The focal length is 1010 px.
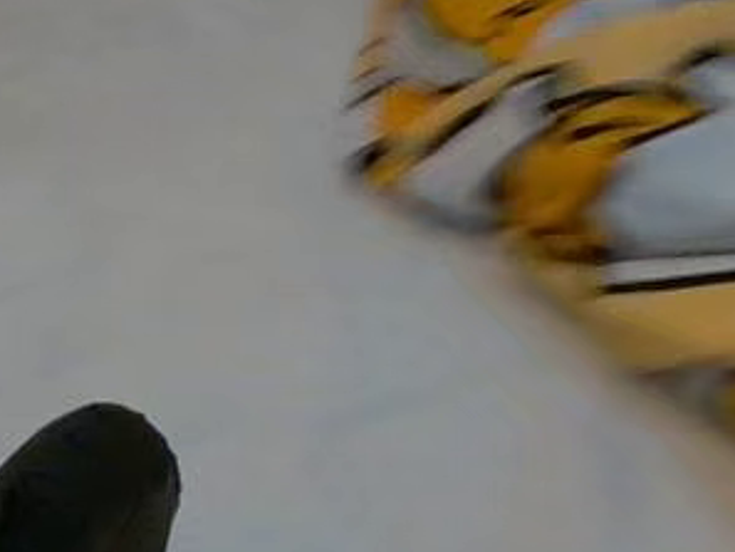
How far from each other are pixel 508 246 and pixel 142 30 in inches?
12.76

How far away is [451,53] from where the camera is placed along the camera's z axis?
1.680ft

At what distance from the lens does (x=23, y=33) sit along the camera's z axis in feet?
2.054

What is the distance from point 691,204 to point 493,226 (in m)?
0.085

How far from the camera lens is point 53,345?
39.2cm

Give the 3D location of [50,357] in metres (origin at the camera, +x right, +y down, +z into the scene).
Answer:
(-0.119, 0.031, 0.386)

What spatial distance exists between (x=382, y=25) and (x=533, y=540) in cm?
34.6

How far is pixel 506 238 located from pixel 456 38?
0.590 feet

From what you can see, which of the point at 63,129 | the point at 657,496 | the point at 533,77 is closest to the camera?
the point at 657,496

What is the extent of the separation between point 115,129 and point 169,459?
17.19 inches

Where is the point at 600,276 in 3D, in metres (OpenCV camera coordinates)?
(0.078, 0.000, 0.338)

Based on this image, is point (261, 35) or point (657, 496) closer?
point (657, 496)

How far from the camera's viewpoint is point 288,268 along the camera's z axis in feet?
1.355

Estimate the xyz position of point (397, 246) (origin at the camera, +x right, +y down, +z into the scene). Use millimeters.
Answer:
(12, -11, 414)

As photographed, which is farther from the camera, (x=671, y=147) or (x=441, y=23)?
(x=441, y=23)

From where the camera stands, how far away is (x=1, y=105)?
552mm

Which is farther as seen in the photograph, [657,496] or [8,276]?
[8,276]

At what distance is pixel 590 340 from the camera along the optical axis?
0.352 metres

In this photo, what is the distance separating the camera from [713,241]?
0.323 m

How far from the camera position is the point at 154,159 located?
0.493 metres

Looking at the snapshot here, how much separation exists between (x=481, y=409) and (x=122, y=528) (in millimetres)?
256

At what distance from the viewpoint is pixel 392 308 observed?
384mm

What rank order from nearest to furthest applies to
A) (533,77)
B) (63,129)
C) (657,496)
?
(657,496) < (533,77) < (63,129)
